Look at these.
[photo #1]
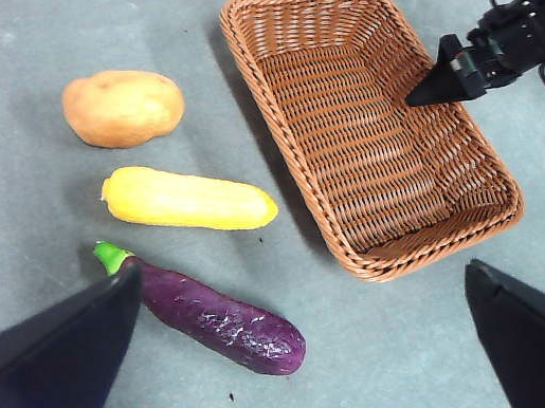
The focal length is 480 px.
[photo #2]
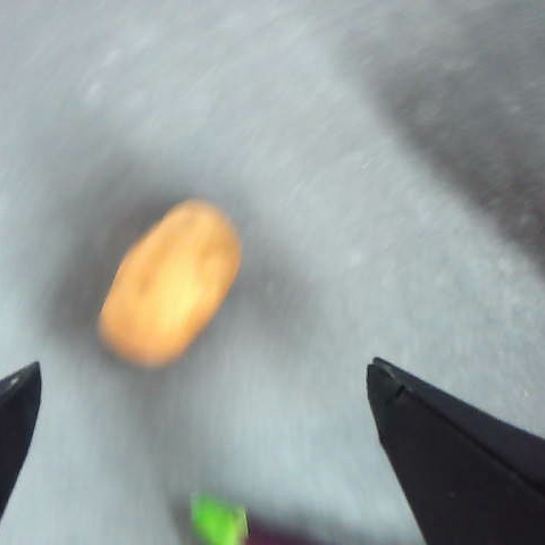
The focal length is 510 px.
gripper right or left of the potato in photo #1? Right
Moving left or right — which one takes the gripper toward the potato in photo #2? Left
